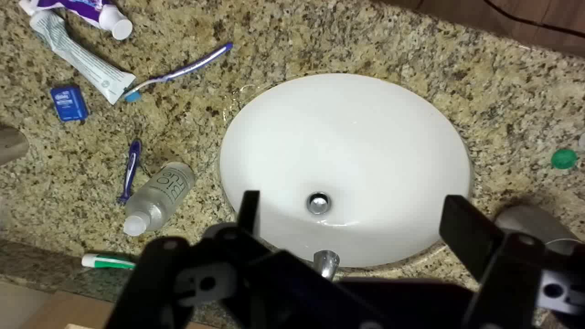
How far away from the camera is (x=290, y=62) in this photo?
481 mm

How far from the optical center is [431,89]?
47.6 centimetres

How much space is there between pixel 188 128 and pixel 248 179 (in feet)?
0.419

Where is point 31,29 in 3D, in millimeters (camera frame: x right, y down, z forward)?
(-390, -206, 502)

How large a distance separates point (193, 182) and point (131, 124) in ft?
0.441

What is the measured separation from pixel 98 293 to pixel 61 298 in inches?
2.20

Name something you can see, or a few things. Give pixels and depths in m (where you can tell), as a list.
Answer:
- clear bottle (159,196)
- sink basin (347,136): 0.522 m

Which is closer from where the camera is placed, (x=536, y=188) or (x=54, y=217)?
(x=536, y=188)

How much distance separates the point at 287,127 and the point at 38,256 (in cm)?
56.3

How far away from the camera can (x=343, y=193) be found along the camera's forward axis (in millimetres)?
561

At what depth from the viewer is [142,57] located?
49.7 centimetres

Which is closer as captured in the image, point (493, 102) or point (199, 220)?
point (493, 102)

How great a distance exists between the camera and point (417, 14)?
1.452 feet

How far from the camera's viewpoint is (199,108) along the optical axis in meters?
0.520

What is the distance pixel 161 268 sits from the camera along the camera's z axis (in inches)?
3.75

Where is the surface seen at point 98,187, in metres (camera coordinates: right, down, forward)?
(-0.346, 0.036, 0.597)

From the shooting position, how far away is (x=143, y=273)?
9.4cm
